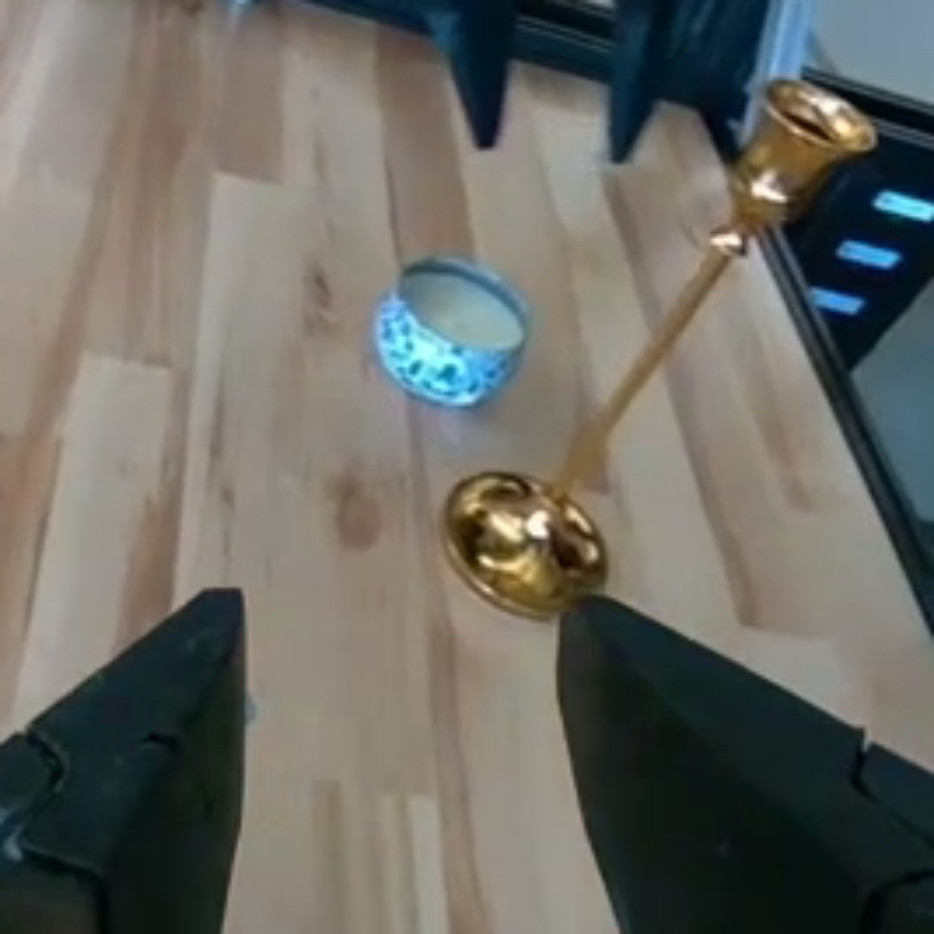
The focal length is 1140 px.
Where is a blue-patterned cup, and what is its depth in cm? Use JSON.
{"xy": [449, 316], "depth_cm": 47.6}
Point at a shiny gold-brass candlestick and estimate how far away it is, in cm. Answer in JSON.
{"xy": [526, 547], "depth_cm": 42.2}
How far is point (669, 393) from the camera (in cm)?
53.1
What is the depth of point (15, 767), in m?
0.071
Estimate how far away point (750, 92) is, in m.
0.711
